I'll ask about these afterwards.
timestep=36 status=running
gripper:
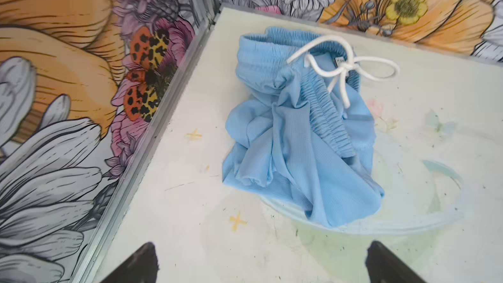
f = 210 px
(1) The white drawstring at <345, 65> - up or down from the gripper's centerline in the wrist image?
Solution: up
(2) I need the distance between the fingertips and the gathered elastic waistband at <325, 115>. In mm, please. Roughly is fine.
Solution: about 184mm
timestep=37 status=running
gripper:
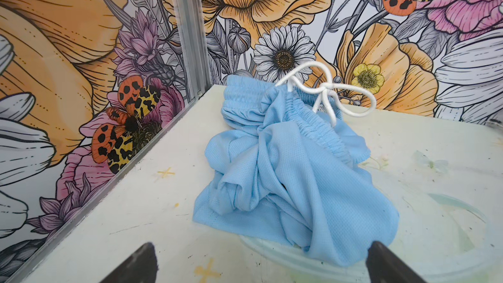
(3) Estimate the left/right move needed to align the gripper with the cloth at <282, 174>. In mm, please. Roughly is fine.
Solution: 20mm to the right
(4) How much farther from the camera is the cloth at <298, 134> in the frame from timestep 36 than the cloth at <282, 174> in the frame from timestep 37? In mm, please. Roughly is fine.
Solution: 41mm
